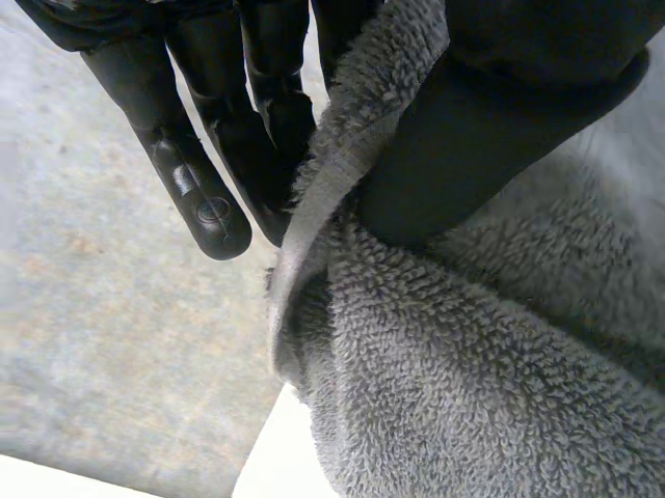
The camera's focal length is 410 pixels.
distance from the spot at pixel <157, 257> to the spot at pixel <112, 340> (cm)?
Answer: 14.8 cm.
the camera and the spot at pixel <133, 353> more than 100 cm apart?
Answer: No.
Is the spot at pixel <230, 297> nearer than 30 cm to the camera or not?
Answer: No.
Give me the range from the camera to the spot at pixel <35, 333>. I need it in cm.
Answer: 60.5 cm.
